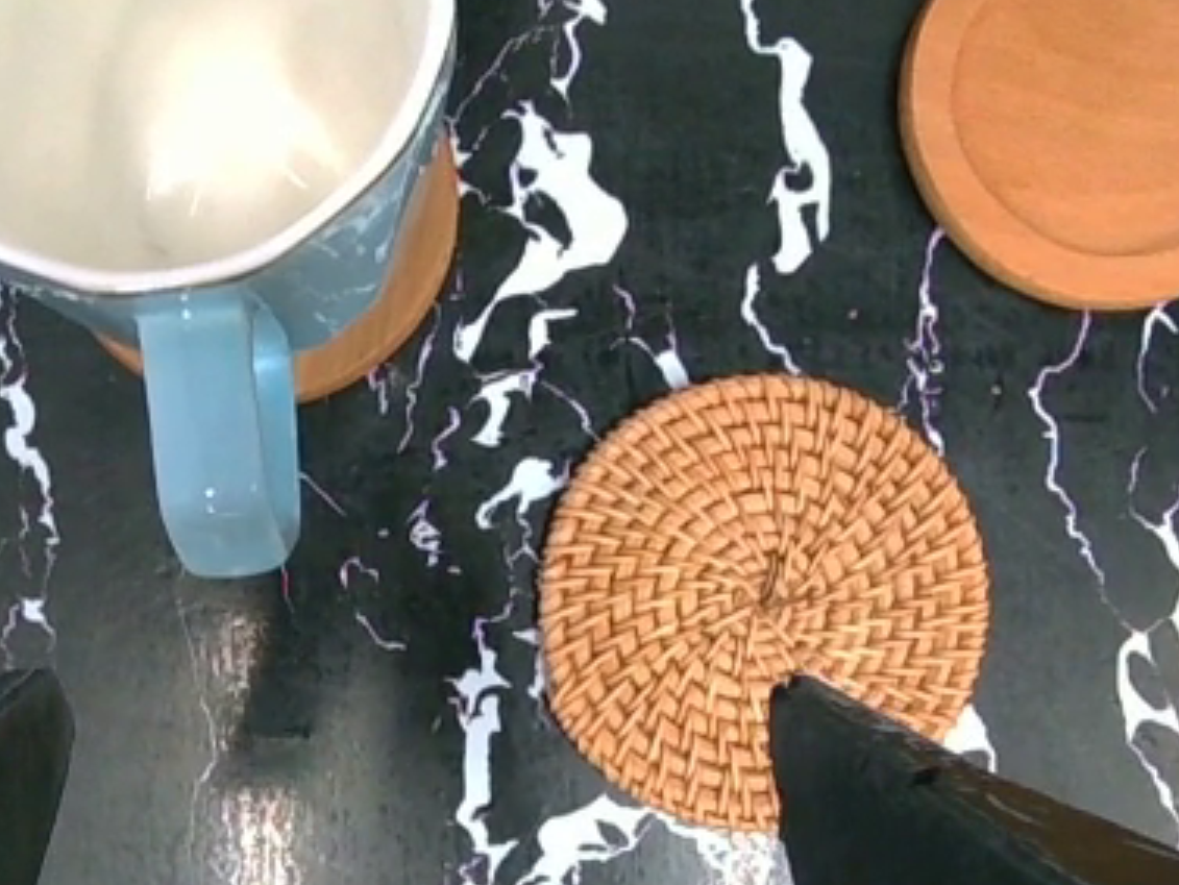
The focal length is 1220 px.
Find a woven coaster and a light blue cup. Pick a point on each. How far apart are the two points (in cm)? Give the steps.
Woven coaster: pixel (767, 595), depth ≈ 26.2 cm
Light blue cup: pixel (139, 70), depth ≈ 24.3 cm
Difference across the image ≈ 16.8 cm
Depth difference = 26.2 - 24.3 = 1.9 cm
Total distance = √(difference across the image² + depth difference²) = √(16.8² + 1.9²) = 16.9 cm
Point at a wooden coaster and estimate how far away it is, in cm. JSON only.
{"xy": [1108, 98], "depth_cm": 26.4}
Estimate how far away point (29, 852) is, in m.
0.139
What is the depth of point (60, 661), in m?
0.270
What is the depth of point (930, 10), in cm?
26.4
